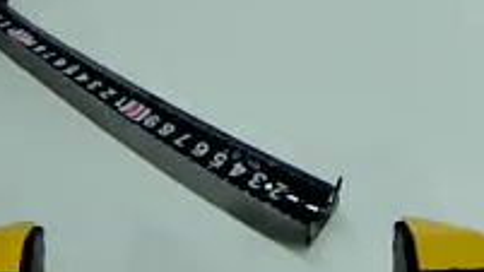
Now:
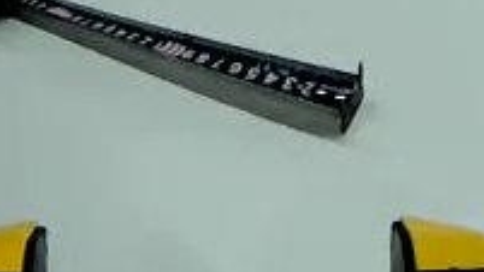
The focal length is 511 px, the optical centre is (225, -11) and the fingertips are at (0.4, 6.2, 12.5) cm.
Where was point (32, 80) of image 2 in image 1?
out of view
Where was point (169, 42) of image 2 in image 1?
[133, 100]
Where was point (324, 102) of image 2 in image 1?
[292, 212]
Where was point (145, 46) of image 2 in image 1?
[106, 101]
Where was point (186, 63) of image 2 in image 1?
[147, 133]
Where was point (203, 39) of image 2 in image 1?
[170, 106]
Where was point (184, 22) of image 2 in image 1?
[155, 75]
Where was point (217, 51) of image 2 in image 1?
[184, 124]
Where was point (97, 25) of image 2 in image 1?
[59, 61]
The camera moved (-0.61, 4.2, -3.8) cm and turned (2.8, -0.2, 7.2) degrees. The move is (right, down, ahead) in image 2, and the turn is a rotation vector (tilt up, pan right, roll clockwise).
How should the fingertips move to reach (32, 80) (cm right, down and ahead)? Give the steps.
In image 1: out of view, so can't triangulate
Estimated depth ≈ 29.1 cm
Right of the camera ≈ -11.7 cm
Down from the camera ≈ 5.5 cm
Offset = (right, down, depth) - fingertips = (-11.7, 5.5, 29.1) - (0.4, 6.2, 12.5) = (-12.1, -0.7, 16.6) cm
Would the fingertips close on that exact spot? no
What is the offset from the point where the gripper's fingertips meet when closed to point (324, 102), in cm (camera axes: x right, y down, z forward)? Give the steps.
In image 1: (292, 212)
Lens distortion: too large to triangulate
Estimated depth ≈ 21.6 cm
Right of the camera ≈ 4.3 cm
Down from the camera ≈ 4.9 cm
Offset = (right, down, depth) - fingertips = (4.3, 4.9, 21.6) - (0.4, 6.2, 12.5) = (3.9, -1.3, 9.1) cm
Would the fingertips close on that exact spot? no
